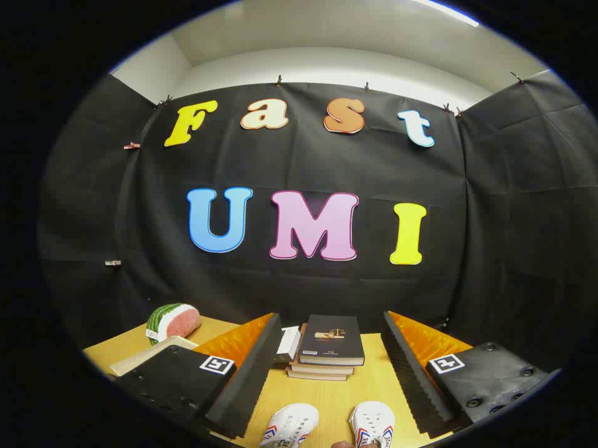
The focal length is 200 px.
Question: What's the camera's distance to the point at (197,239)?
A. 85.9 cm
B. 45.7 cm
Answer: A

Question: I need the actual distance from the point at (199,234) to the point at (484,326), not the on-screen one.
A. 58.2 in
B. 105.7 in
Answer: A

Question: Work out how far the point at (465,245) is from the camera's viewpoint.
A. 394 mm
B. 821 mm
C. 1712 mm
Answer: B

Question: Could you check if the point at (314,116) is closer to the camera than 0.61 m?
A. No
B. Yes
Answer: A

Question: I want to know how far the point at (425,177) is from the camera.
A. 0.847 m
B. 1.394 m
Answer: A

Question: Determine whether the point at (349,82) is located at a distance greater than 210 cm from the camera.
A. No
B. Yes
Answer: A

